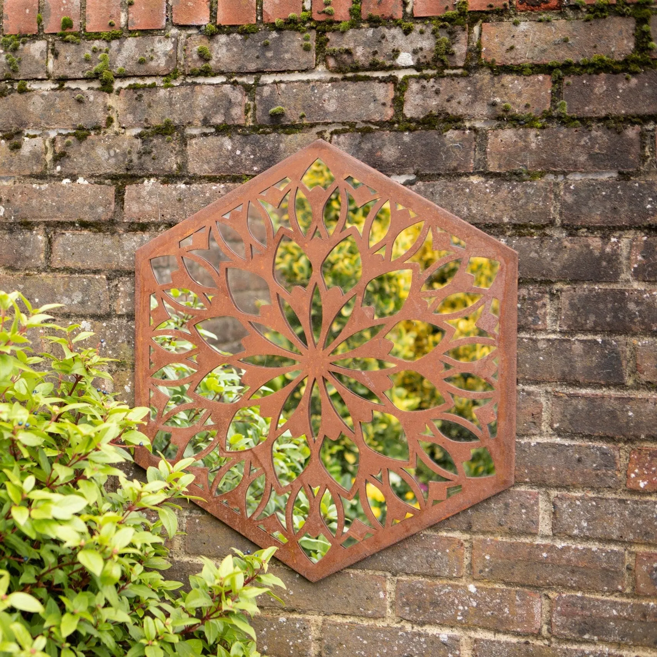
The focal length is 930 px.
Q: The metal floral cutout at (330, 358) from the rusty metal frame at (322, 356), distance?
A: 12 mm
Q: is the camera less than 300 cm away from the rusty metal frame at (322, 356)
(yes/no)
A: yes
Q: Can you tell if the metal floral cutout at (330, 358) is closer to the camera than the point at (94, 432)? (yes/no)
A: no
